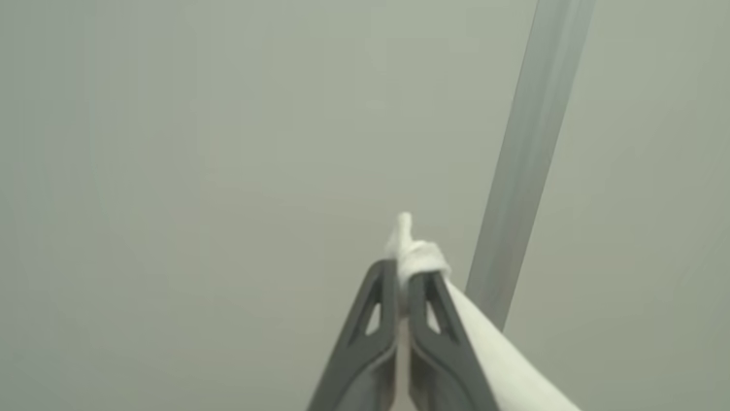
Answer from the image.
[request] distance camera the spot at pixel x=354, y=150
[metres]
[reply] I'd say 0.493 metres.
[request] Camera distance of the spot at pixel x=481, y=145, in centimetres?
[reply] Somewhere near 53.7 centimetres.
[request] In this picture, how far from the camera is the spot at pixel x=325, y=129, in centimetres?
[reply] 48.0 centimetres, roughly.
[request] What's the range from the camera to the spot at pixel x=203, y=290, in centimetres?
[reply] About 47.1 centimetres from the camera.
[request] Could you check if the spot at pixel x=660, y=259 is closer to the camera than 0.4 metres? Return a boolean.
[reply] False
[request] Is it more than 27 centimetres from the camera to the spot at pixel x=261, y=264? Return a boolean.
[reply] True
